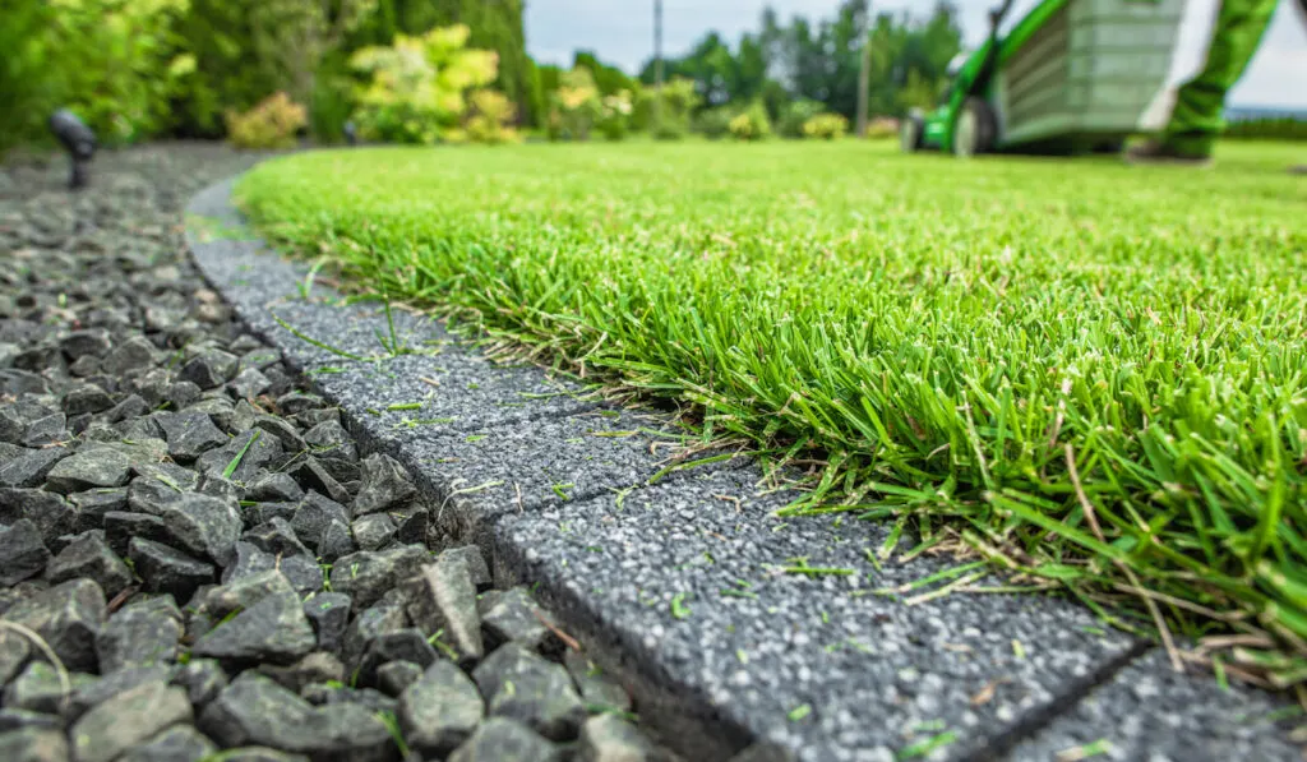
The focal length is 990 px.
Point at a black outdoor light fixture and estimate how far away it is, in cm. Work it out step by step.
Location: (74, 143)
Opposite edges: (64, 109), (86, 183)
Apparent size = sqrt((86 - 64)^2 + (183 - 109)^2) = 77 px
Real size: about 15.0 cm
Depth = focal length * real size / apparent size = 990 * 15.0 / 77 = 192.9 cm
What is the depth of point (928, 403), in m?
0.68
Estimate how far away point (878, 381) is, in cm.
70.5
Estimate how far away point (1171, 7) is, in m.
2.40
